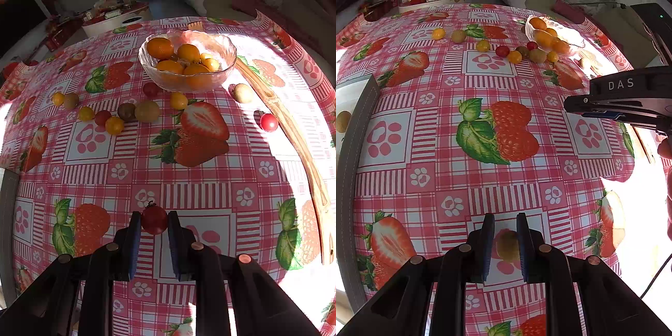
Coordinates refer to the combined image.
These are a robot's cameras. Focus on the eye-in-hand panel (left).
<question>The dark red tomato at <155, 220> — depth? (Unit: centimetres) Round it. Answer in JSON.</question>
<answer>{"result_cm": 11}</answer>
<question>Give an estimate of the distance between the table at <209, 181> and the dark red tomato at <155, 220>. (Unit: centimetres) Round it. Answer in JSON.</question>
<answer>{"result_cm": 7}</answer>
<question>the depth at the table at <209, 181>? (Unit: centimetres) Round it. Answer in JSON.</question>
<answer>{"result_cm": 15}</answer>
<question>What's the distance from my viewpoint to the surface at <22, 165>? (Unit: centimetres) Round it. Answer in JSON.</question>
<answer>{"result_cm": 19}</answer>
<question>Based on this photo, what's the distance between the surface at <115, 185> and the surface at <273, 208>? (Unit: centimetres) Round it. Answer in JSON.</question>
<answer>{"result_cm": 16}</answer>
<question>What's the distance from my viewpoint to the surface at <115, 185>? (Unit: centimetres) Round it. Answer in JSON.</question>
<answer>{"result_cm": 16}</answer>
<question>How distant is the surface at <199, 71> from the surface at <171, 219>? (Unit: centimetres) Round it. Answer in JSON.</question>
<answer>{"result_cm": 16}</answer>
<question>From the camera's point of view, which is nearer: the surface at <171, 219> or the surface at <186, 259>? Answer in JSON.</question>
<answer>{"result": "surface at <186, 259>"}</answer>
